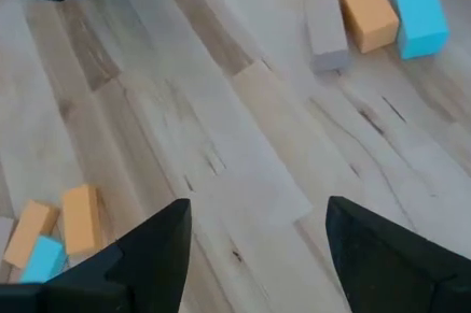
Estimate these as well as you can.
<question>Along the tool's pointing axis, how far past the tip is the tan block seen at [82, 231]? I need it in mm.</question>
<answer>177 millimetres</answer>
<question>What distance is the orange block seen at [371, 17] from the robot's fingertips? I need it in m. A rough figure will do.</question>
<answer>0.25 metres</answer>
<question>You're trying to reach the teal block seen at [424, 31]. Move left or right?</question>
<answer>right</answer>
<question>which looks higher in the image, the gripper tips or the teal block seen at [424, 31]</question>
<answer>the teal block seen at [424, 31]</answer>
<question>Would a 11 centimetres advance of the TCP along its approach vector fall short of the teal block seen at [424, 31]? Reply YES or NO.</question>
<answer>YES</answer>
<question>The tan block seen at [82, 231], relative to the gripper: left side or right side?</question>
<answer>left</answer>
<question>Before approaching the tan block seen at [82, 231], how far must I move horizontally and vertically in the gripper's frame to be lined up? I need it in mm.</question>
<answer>left by 142 millimetres, down by 123 millimetres</answer>
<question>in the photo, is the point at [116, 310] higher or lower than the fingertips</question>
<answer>lower</answer>
